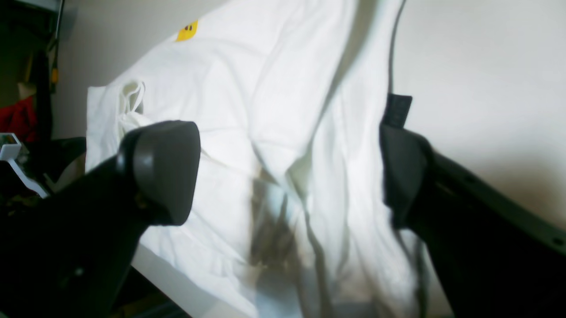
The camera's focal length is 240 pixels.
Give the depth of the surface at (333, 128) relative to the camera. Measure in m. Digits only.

0.115

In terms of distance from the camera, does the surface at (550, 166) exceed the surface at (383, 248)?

No.

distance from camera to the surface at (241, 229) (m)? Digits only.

0.159

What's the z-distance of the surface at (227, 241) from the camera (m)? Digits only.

0.167

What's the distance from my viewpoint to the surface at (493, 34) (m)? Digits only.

0.076

